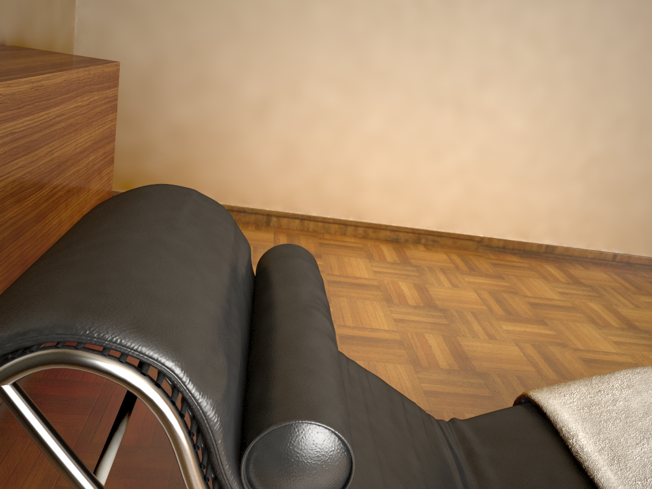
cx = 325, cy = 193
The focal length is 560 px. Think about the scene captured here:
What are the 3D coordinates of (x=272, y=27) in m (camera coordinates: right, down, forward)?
(-0.29, -0.91, 3.08)

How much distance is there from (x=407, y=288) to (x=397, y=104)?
109cm

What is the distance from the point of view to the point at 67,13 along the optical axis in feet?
9.39

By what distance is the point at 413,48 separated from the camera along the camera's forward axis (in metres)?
3.18

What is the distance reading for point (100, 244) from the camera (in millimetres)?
758

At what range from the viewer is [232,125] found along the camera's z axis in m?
3.20

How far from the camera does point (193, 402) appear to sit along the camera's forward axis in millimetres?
593

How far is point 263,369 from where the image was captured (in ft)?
2.39

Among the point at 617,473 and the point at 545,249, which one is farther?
the point at 545,249

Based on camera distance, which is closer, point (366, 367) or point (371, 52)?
point (366, 367)

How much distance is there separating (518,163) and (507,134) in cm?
20

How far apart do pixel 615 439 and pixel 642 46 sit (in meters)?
2.87

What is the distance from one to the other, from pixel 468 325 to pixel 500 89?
1.48 meters

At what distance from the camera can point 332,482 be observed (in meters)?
0.64

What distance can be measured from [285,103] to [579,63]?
5.69ft

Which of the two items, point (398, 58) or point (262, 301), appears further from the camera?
point (398, 58)

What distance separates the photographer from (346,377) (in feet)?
3.67

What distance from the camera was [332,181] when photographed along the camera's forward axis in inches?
132

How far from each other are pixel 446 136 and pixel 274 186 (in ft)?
3.48

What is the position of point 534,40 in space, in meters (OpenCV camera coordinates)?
(1.20, -0.88, 3.23)

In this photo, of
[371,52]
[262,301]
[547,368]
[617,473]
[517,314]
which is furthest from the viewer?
[371,52]

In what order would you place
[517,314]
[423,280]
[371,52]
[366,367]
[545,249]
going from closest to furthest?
[366,367], [517,314], [423,280], [371,52], [545,249]

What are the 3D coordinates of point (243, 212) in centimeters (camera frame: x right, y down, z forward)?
(-49, 11, 334)
